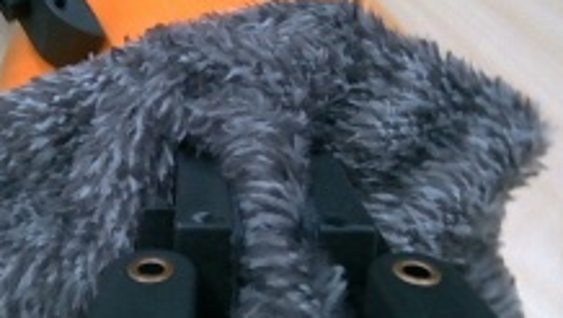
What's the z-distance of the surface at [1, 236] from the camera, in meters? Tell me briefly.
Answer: About 0.072 m from the camera.
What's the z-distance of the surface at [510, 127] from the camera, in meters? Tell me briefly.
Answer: About 0.092 m from the camera.
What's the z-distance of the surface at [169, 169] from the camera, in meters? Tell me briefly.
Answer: About 0.082 m from the camera.
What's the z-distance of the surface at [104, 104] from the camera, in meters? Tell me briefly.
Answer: About 0.083 m from the camera.
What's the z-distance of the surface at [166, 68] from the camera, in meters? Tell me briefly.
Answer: About 0.087 m from the camera.
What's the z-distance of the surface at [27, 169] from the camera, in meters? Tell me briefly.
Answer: About 0.076 m from the camera.
